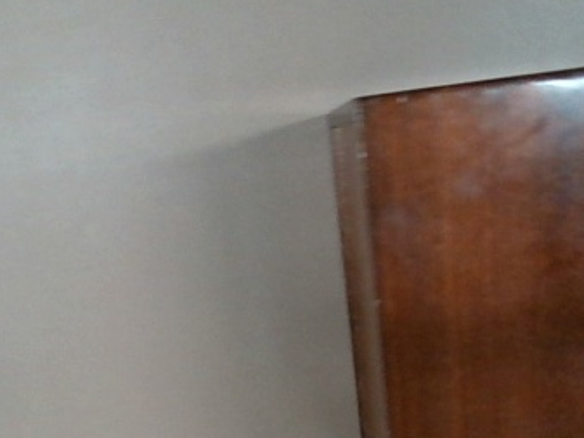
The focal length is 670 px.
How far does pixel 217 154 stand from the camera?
1.907 feet

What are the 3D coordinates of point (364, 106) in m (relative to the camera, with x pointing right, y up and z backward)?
(0.038, 0.059, -0.369)

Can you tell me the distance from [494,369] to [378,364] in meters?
0.07

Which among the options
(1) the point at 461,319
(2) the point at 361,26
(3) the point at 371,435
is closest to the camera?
(1) the point at 461,319

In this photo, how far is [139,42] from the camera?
0.57 meters

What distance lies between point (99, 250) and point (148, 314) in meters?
0.07

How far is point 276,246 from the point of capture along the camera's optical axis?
0.59 meters

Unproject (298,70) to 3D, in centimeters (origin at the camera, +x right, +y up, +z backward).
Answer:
(0.5, 12.2, -57.6)

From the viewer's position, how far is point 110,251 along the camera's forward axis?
0.59m

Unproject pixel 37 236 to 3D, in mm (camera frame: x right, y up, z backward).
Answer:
(-226, -15, -585)

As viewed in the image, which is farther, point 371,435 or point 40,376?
point 40,376

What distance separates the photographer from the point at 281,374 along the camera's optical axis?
60.2cm

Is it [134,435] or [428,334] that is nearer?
[428,334]

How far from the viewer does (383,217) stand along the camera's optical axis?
1.229 ft

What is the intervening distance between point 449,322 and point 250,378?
0.27 metres

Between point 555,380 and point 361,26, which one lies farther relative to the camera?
point 361,26

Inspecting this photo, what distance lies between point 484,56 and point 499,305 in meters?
0.27

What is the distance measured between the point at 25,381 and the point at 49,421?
44 mm

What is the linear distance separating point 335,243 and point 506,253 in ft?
0.74

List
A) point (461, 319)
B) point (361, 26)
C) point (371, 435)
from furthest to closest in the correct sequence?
point (361, 26), point (371, 435), point (461, 319)

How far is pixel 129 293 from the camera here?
59.2cm

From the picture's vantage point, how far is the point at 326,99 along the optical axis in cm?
57.8

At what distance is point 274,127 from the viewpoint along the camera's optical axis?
580 millimetres
